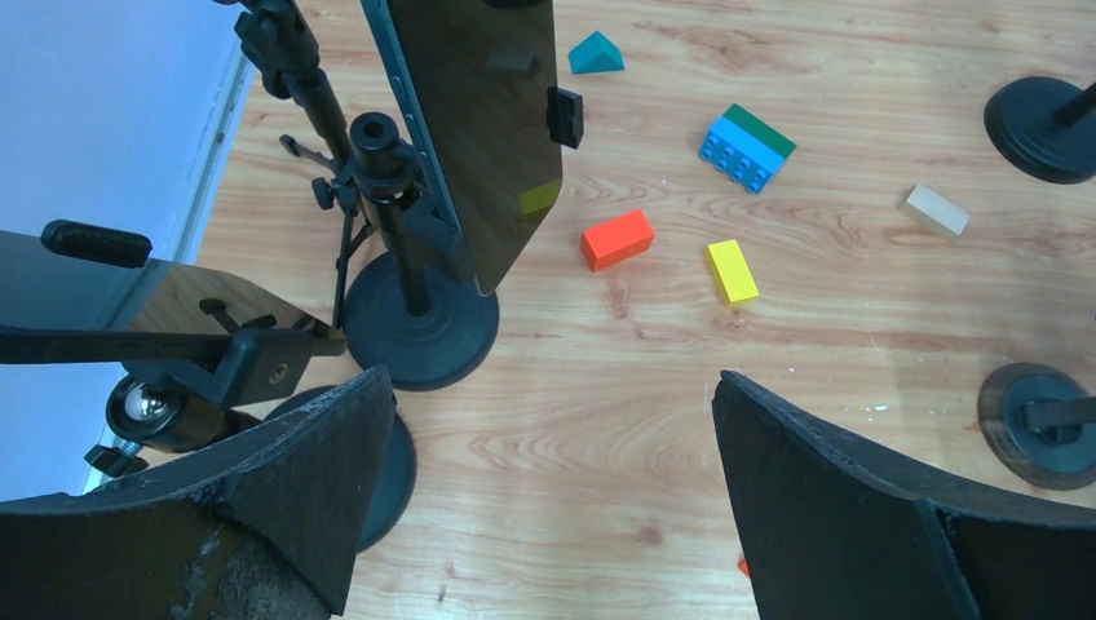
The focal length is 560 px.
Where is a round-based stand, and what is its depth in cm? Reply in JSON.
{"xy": [432, 348], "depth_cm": 38.8}
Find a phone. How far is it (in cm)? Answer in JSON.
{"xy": [465, 51], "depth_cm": 15.2}
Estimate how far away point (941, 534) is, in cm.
6.3
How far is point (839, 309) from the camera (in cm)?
43.7
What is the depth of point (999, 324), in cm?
44.0
